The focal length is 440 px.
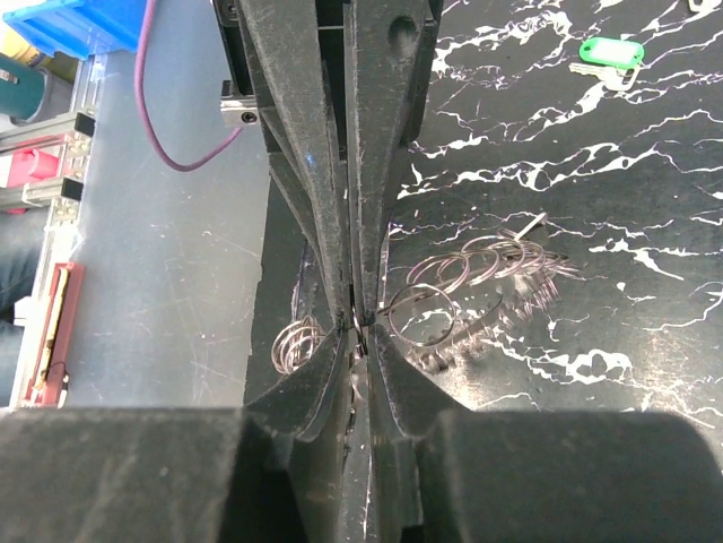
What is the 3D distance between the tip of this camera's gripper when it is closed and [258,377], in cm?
35.1

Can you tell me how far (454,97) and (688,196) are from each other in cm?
21.3

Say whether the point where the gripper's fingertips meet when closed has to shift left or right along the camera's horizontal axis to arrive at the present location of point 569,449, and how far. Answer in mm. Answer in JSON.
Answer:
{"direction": "right", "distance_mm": 16}

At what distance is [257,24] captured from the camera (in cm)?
10.9

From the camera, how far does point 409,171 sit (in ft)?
1.415

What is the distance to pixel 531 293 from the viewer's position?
36.1cm

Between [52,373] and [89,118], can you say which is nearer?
[52,373]

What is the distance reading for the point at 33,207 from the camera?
2.590 ft

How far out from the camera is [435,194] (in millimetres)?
414

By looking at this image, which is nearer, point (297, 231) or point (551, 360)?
point (551, 360)

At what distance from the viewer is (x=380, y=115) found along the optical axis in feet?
0.385

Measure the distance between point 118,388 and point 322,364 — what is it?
1.891 feet

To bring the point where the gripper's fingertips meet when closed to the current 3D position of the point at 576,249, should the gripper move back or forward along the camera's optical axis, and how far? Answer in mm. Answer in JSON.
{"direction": "forward", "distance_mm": 201}

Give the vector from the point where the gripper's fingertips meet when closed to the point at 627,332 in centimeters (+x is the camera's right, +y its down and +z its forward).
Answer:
(19.8, 2.2, 17.6)

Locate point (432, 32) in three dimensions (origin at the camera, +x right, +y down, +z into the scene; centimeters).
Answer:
(1.9, -6.5, 11.8)

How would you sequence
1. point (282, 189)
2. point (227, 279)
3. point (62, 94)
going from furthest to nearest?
point (62, 94), point (227, 279), point (282, 189)

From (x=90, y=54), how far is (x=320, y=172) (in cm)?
85.0

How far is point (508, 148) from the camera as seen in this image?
1.279ft

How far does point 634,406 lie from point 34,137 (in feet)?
3.065

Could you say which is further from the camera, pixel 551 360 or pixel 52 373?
pixel 52 373

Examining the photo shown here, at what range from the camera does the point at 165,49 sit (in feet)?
2.152

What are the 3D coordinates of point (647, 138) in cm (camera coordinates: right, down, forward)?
(22.2, -10.7, 34.1)

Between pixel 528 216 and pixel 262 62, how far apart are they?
1.008 ft

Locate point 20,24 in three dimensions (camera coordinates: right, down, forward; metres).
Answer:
(-0.522, -0.385, 0.672)

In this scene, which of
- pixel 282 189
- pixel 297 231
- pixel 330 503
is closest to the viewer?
pixel 330 503

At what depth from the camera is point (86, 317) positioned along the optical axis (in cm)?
63.1

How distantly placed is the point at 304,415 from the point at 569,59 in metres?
0.415
